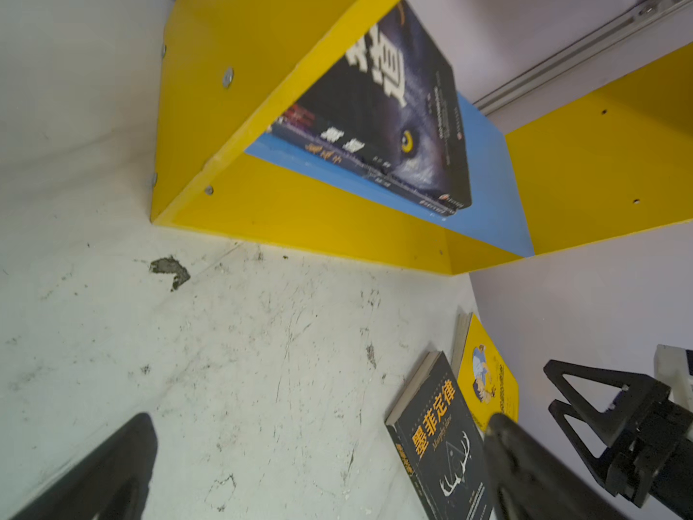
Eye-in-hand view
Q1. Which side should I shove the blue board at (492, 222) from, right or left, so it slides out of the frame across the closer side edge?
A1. left

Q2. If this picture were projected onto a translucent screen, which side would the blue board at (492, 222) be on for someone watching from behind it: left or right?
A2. left

